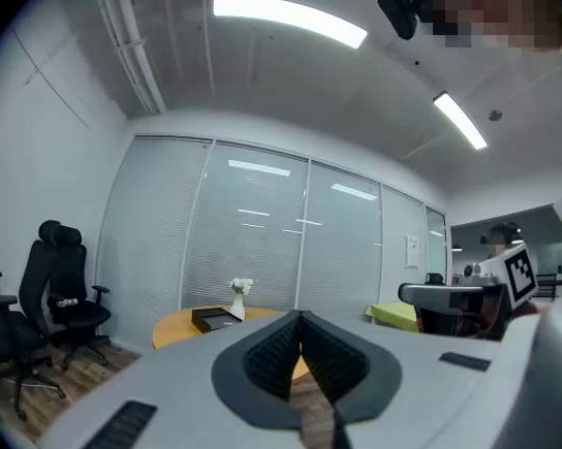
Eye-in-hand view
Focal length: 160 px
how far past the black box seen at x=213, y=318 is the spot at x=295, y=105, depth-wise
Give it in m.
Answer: That's about 1.13 m.
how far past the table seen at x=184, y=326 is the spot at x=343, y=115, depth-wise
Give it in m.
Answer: That's about 1.33 m.
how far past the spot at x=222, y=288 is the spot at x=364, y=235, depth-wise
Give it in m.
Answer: That's about 0.37 m.
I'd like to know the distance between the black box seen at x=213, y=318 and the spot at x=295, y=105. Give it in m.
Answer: Looks like 2.54 m.
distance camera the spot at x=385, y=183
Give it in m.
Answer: I'd estimate 1.96 m.
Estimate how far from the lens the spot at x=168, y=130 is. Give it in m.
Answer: Looks like 1.51 m.
